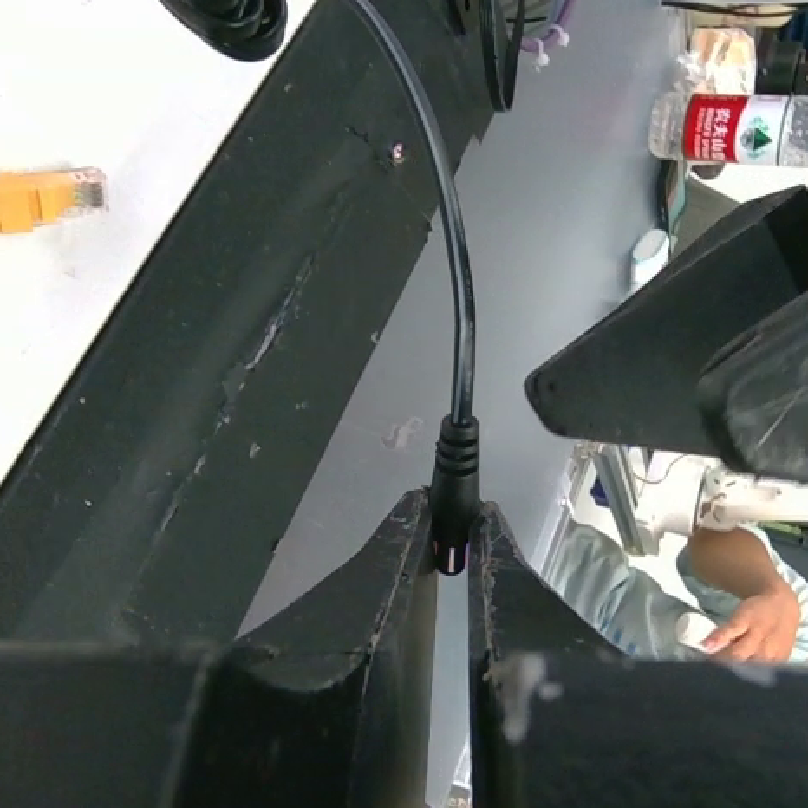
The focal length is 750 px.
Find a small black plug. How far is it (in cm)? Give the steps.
Position in the image: (455, 503)
Edge pixels: (456, 423), (456, 573)
Size in the image = 573 - 423 = 150 px
Real size ≈ 2.7 cm
Distance from the camera = focal length * real size / size in the image = 750 * 2.7 / 150 = 13.5 cm
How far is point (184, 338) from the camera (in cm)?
26.7
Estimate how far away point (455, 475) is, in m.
0.127
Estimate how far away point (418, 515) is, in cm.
12.8
